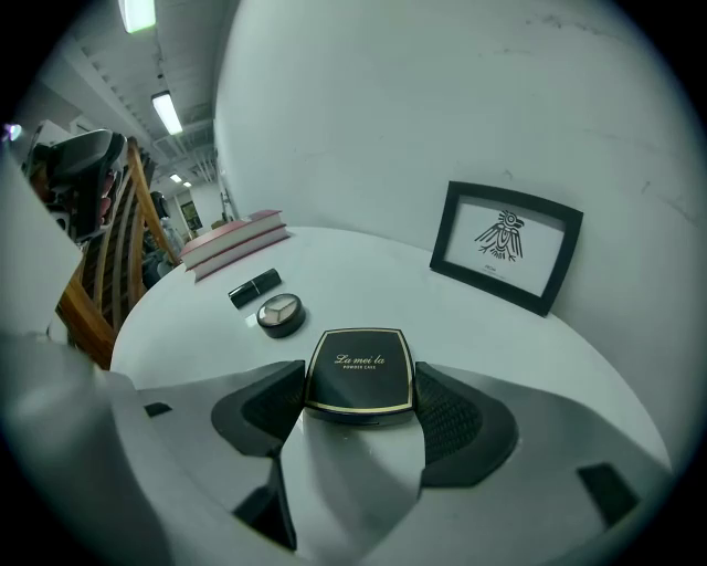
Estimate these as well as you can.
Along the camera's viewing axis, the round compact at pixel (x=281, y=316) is 6 inches out.
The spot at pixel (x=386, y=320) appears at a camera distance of 6 inches.
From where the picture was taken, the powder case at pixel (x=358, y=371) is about 4 inches away.
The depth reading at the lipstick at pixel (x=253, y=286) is 8 inches.
